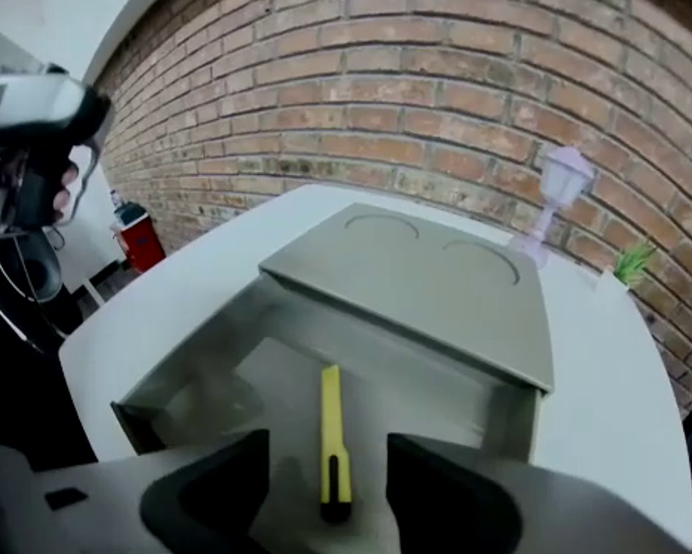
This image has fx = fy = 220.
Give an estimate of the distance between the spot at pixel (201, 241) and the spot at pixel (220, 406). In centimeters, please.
28.8 centimeters.

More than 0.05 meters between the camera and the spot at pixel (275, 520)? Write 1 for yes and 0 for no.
1

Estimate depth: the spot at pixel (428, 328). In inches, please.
5.5 inches.

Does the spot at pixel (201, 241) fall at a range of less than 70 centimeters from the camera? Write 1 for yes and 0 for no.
1

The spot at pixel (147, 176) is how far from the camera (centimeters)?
90.8 centimeters.

